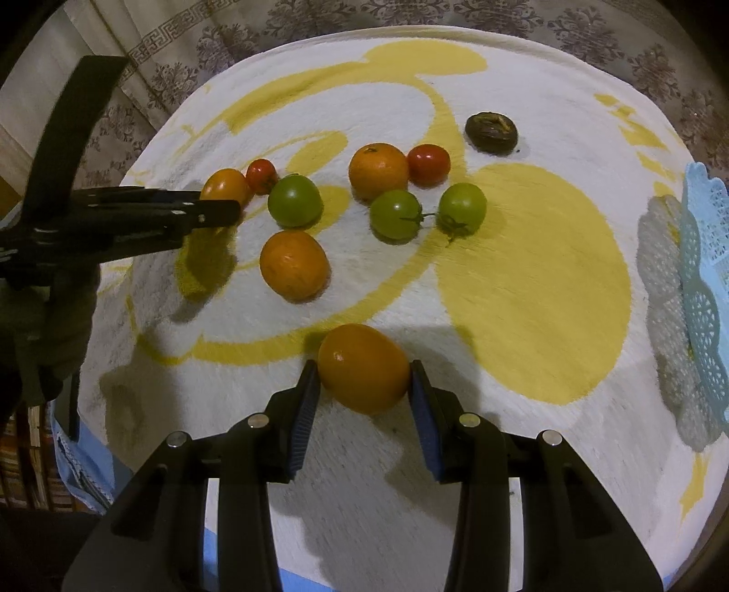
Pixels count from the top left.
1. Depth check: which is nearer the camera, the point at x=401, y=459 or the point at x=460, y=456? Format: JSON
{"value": "point at x=460, y=456"}
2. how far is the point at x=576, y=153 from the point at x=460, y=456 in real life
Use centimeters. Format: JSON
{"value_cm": 23}
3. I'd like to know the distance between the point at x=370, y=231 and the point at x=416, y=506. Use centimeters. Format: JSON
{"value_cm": 16}
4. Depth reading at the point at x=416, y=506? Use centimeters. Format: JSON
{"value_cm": 11}
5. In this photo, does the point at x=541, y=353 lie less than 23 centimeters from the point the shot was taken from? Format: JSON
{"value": true}
